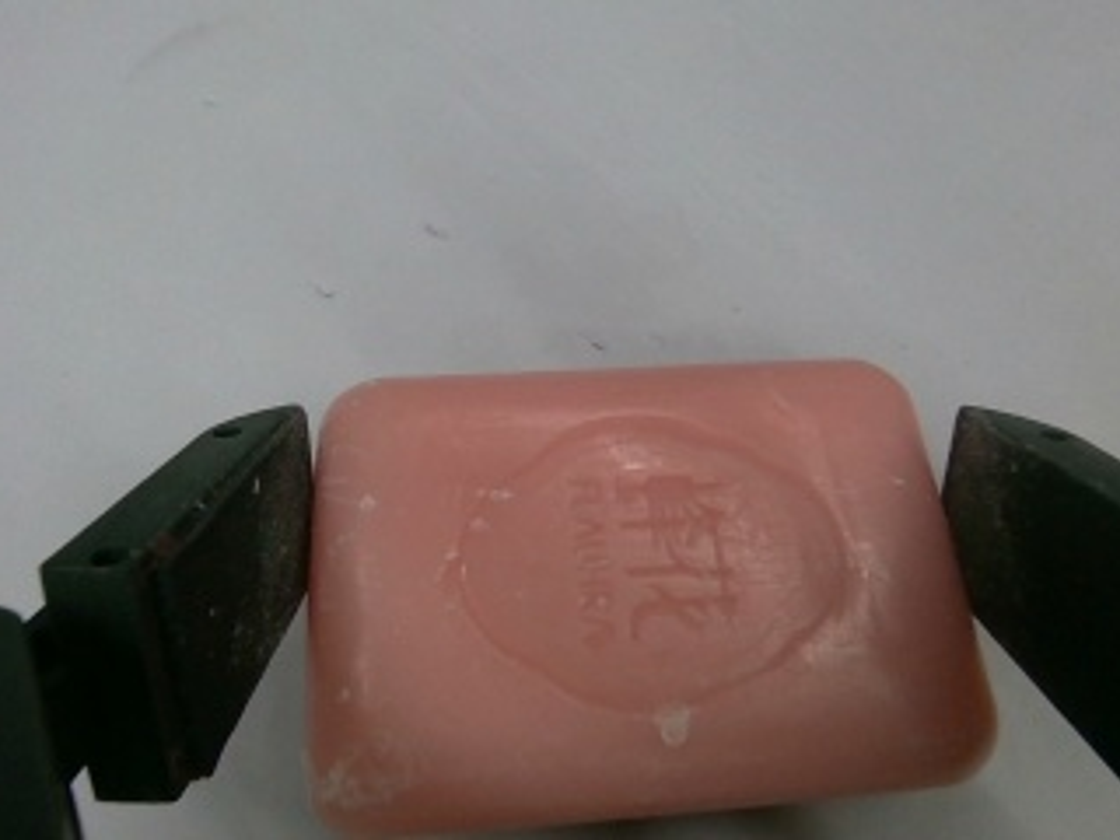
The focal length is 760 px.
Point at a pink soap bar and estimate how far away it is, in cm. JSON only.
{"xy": [642, 621], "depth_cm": 7.7}
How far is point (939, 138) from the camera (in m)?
0.155
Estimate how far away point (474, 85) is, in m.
0.154
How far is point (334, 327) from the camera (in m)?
0.130
